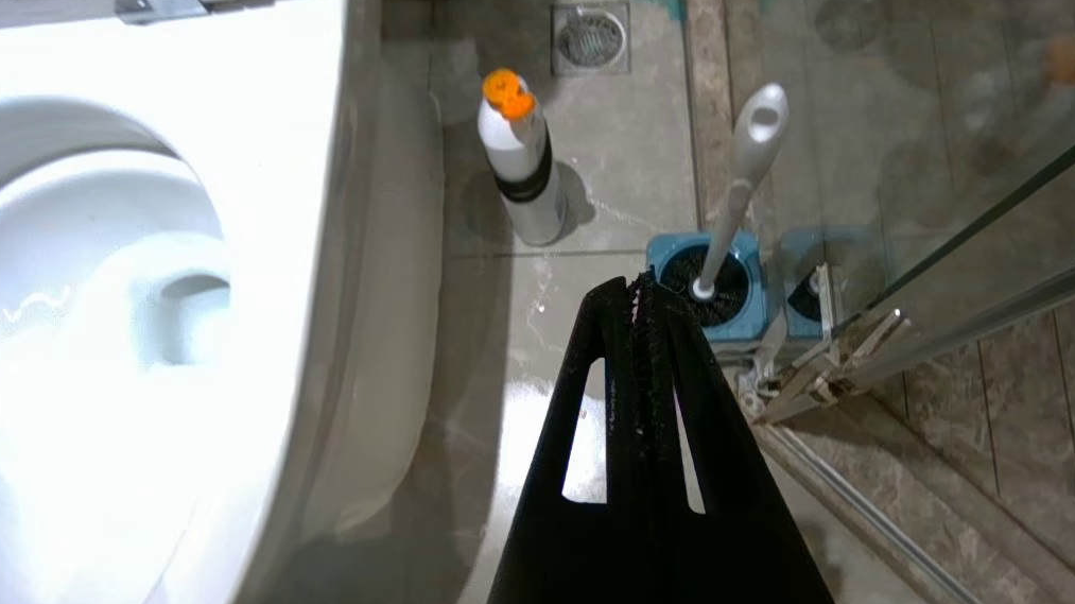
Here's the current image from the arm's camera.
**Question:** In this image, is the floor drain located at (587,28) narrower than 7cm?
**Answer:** No

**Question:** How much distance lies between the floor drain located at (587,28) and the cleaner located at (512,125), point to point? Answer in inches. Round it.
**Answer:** I get 14in.

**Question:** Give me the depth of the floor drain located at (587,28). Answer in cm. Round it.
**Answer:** Around 85cm.

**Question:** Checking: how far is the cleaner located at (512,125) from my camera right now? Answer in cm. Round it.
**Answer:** Estimated at 57cm.

